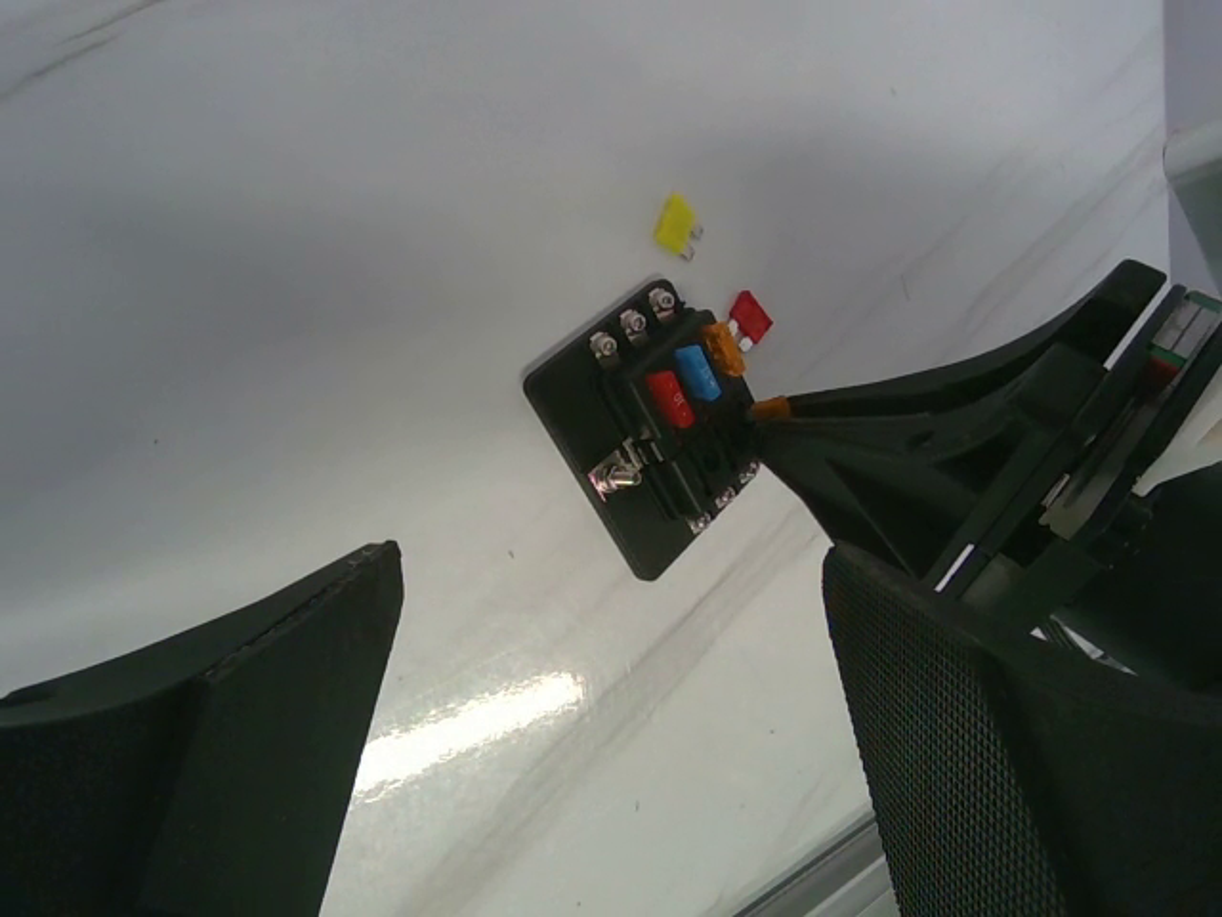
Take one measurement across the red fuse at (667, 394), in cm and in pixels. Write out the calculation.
Physical size ≈ 2.1 cm
Edges: (657, 372), (684, 429)
Size in pixels = √((684 − 657)² + (429 − 372)²) = 63 px
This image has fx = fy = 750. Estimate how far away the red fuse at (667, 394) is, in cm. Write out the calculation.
Depth = focal length × physical size ÷ size in pixels = 750 × 2.1 ÷ 63 = 25.0 cm
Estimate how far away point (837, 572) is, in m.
0.14
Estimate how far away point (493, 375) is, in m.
0.23
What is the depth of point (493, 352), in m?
0.23
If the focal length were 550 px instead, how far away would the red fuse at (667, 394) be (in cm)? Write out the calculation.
Depth = focal length × physical size ÷ size in pixels = 550 × 2.1 ÷ 63 = 18.3 cm
